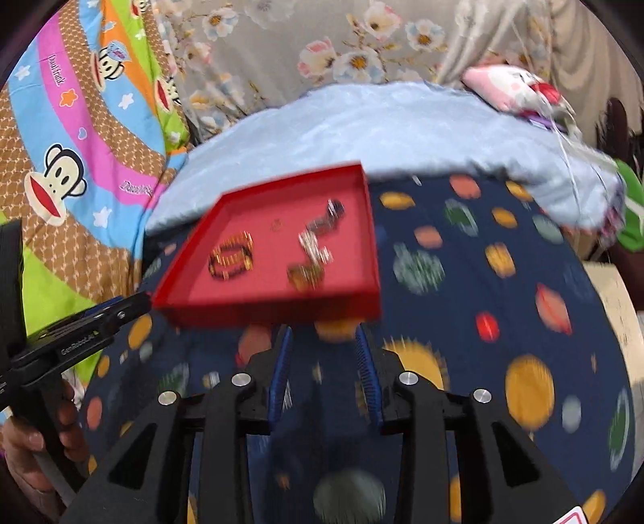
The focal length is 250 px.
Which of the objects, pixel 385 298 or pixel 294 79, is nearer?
pixel 385 298

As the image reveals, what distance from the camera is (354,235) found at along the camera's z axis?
30.2 cm

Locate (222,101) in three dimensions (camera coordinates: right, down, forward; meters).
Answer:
(-0.478, -0.802, 0.909)

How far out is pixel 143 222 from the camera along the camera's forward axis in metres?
0.459

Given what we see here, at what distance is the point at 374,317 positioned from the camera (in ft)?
0.683

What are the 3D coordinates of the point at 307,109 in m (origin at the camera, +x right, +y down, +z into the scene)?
(-0.062, -0.639, 0.835)

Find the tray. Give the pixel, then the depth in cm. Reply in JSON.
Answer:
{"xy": [282, 312], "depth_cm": 21.1}

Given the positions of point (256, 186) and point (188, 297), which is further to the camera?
point (256, 186)

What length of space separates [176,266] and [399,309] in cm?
26.3

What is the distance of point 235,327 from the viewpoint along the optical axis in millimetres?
241

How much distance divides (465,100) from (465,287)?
887 mm

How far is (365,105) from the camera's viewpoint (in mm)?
722

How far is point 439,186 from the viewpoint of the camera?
0.329 meters

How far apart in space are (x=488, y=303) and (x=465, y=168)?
24.8cm

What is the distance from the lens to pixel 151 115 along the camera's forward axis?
1.940 feet

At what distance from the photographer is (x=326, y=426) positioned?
6.32 inches

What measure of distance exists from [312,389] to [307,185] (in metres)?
0.297

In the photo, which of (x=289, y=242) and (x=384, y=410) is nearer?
(x=384, y=410)
